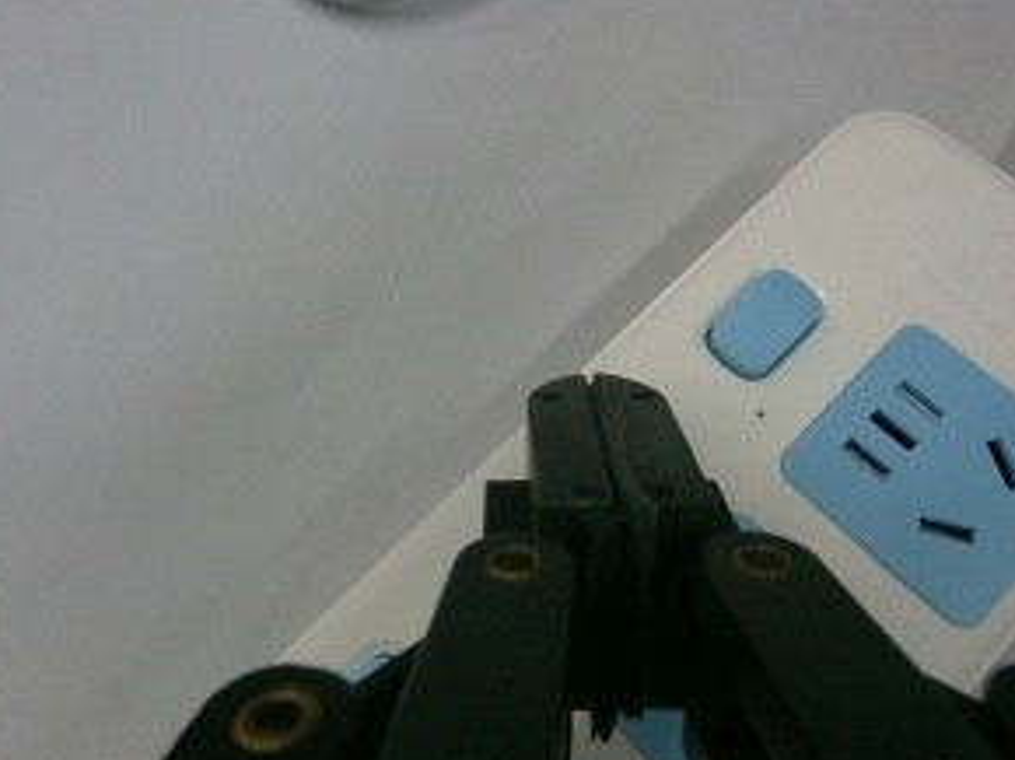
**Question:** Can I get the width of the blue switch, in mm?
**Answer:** 13 mm

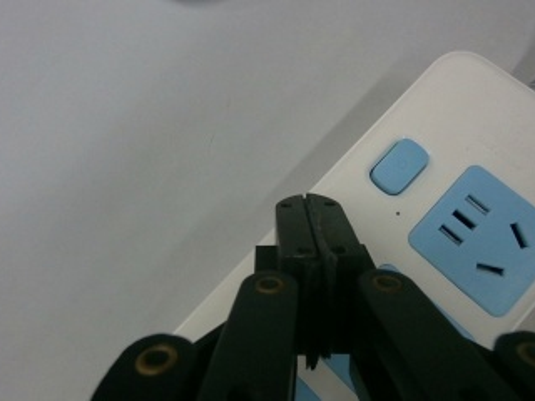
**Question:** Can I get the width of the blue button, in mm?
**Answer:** 12 mm

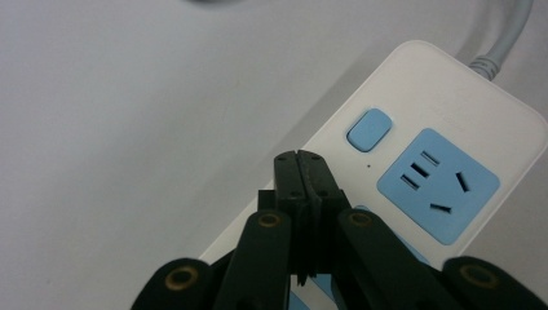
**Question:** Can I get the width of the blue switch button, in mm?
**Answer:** 12 mm

